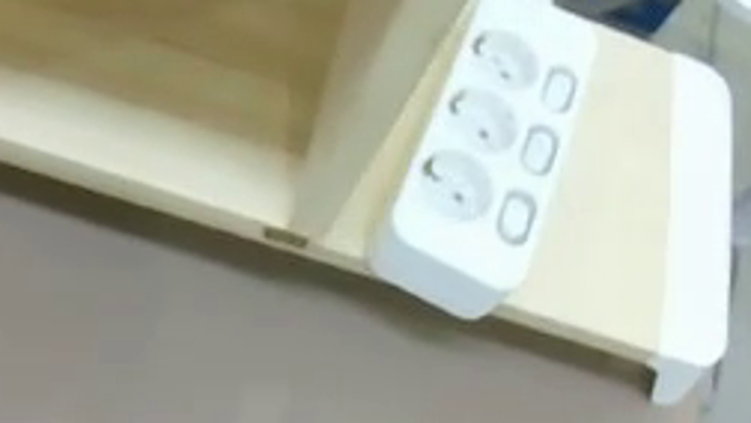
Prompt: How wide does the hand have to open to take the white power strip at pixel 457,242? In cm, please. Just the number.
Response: 6.9

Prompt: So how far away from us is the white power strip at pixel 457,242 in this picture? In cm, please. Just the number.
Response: 48.3

